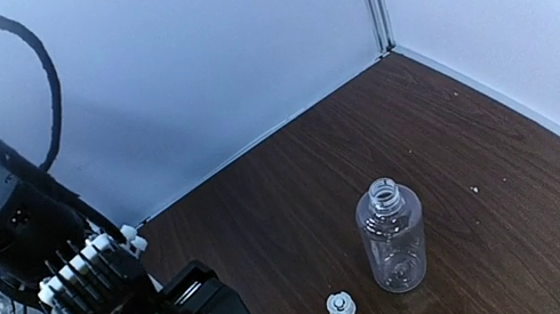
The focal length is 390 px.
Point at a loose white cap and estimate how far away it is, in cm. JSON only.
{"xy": [341, 306], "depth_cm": 43.7}
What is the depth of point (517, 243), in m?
0.409
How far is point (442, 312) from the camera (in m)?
0.400
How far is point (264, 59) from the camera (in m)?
0.713
